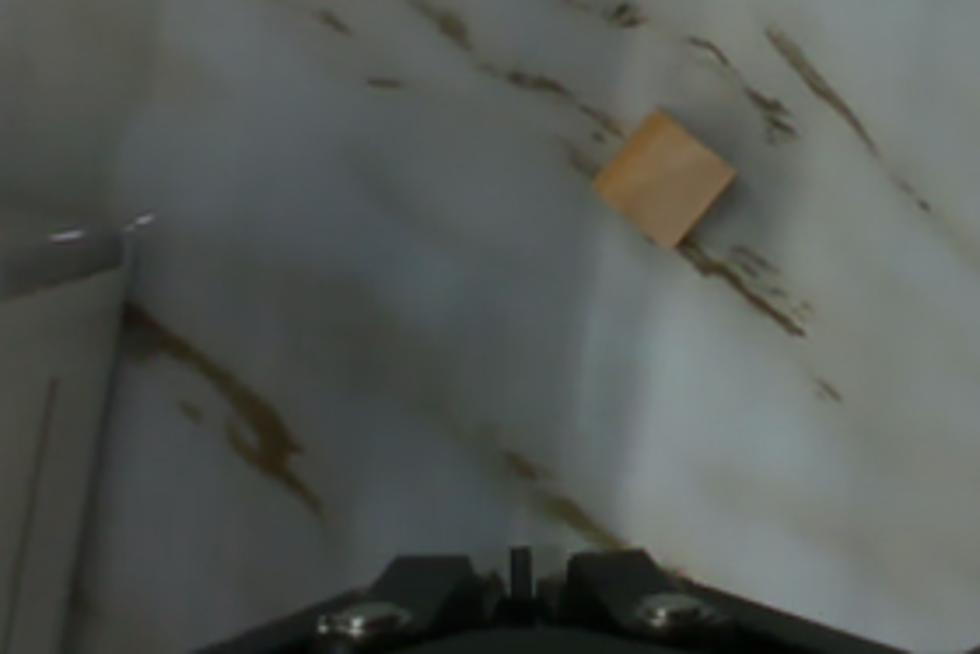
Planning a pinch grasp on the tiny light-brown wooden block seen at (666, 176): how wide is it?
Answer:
2.8 centimetres
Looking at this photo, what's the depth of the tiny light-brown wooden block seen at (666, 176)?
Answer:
44.2 centimetres
